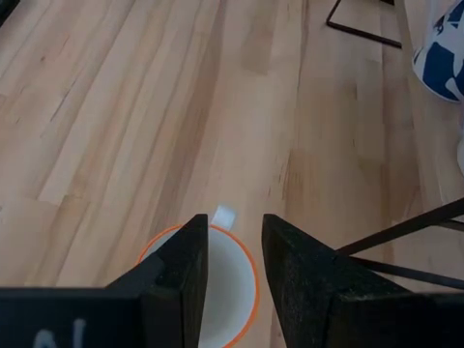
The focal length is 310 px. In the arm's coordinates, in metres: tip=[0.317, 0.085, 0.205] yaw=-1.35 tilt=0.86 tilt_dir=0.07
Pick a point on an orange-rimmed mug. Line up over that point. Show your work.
Orange-rimmed mug: at (232, 291)
Spot straight below the gripper: (185, 305)
Error right in the image: about 0.024 m
Error up in the image: about -0.001 m
Image right, in the arm's axes = (cos(yaw), sin(yaw)) = (cos(-1.35), sin(-1.35)) = (0.219, -0.976)
Image up, in the arm's axes = (-sin(yaw), cos(yaw)) = (0.976, 0.219)
Move = error right * image right + error up * image up = 0.024 * (0.219, -0.976) + (-0.001) * (0.976, 0.219) = (0.004, -0.024) m
New position = tip + move = (0.317, 0.085) + (0.004, -0.024) = (0.321, 0.061) m
Length of the move = sqrt(0.004^2 + (-0.024)^2) = 0.024 m
Lined up before moving (within 0.02 m)? 0.024 >= 0.02, so no
